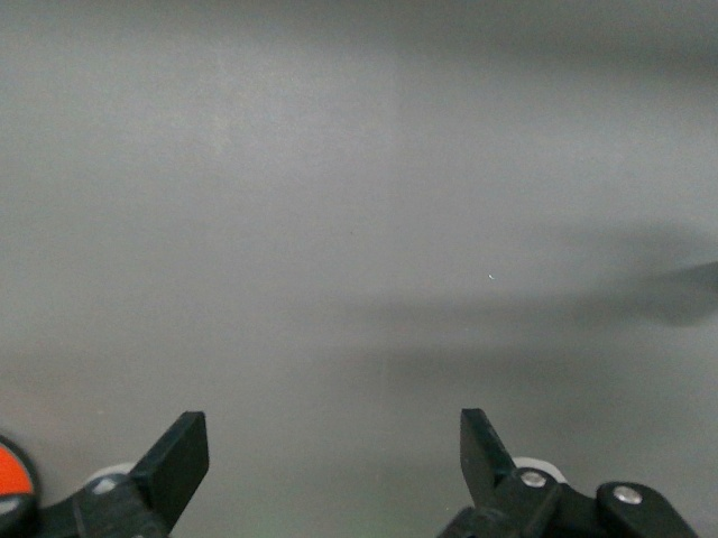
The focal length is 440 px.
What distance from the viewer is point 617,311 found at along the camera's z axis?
1.942 feet

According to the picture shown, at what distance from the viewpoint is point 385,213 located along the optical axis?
0.55m

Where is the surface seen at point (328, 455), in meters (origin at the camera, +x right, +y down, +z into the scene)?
(-0.048, 0.256, 0.610)

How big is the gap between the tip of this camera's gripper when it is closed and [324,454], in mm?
486

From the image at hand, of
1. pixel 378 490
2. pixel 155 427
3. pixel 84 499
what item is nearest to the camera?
pixel 84 499

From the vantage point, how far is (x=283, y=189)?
536 mm

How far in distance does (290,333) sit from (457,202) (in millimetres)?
274

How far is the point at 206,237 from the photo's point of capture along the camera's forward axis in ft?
1.78

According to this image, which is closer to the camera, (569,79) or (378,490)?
(569,79)

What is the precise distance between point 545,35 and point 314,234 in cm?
36.8

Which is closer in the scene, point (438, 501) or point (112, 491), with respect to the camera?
point (112, 491)

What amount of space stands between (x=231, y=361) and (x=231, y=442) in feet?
0.39

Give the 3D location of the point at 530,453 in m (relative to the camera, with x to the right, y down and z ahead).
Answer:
(0.243, 0.261, 0.628)

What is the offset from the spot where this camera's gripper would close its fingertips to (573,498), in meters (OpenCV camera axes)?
(0.062, -0.007, -0.059)

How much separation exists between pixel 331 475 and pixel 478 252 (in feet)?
1.23

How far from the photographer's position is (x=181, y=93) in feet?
1.66

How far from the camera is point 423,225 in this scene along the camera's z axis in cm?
55.4

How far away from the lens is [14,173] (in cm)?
51.4

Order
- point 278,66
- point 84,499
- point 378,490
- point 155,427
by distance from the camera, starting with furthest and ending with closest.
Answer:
1. point 378,490
2. point 155,427
3. point 278,66
4. point 84,499

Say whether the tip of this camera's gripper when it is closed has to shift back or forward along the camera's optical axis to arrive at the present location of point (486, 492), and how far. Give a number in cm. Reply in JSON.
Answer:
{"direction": "back", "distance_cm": 4.6}

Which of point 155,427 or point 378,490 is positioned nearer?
point 155,427

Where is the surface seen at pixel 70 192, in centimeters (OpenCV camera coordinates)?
(-35.4, -9.9, 52.2)

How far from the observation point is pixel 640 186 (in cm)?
56.0

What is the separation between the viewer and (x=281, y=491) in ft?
2.02

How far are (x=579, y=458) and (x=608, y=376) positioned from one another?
0.13 m

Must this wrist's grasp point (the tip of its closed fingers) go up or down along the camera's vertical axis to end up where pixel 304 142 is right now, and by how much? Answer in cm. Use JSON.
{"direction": "up", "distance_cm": 22.1}

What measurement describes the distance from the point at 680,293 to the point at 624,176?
0.607 ft
